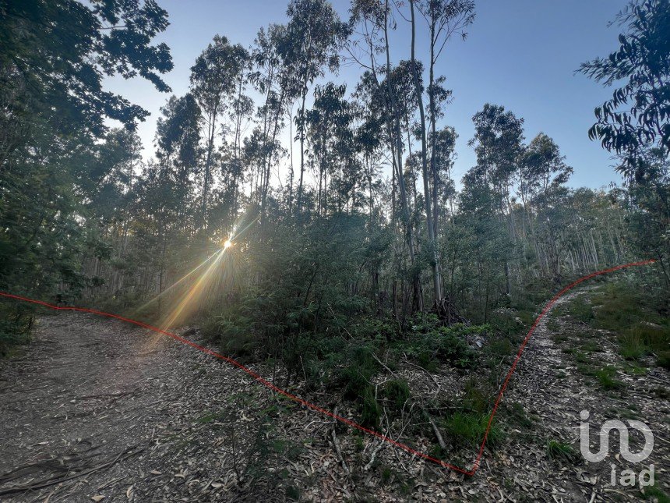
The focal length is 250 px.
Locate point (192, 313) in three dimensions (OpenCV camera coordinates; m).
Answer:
(-7.45, 3.27, 13.23)

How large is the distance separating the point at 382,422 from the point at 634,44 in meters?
8.13

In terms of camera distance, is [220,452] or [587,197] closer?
[220,452]

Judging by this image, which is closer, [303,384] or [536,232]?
[303,384]

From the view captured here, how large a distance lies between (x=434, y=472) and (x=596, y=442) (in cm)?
253

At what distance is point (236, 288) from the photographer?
13586mm

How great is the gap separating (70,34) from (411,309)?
13.1 meters

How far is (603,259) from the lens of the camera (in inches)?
1608

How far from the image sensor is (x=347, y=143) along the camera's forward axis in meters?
19.5

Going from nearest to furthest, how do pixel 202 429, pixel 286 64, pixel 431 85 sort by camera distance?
pixel 202 429 → pixel 431 85 → pixel 286 64

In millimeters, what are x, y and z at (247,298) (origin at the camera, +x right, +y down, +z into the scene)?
(-2263, 1207, 6520)

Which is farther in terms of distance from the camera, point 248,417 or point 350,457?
point 248,417

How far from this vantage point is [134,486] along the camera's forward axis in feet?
10.6

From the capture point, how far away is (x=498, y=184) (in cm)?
2567

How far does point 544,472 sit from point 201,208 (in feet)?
62.1

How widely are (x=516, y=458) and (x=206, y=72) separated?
965 inches

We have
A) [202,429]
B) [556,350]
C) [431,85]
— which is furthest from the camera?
[431,85]

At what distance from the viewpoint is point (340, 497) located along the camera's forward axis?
3.01m

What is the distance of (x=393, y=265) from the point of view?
11969 millimetres

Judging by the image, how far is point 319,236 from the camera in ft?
20.3

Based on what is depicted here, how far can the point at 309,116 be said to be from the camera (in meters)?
17.3

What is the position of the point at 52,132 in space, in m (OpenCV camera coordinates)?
(-8.81, -3.72, 7.88)

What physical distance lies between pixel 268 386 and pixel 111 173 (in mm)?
27215
